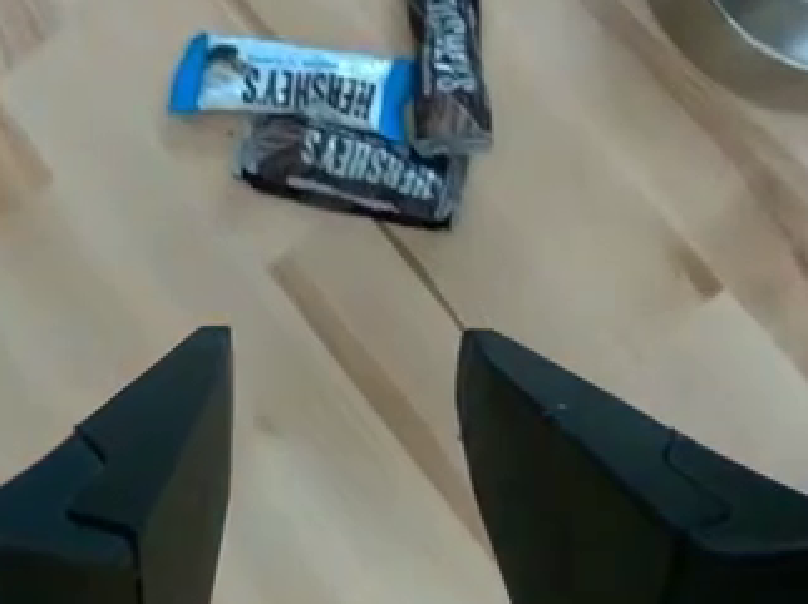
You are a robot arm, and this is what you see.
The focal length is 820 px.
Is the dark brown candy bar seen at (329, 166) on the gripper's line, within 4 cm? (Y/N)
Y.
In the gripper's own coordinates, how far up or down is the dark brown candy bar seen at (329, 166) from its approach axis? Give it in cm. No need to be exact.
Down 3 cm.
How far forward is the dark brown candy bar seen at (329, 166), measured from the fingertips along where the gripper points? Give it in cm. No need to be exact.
20 cm.
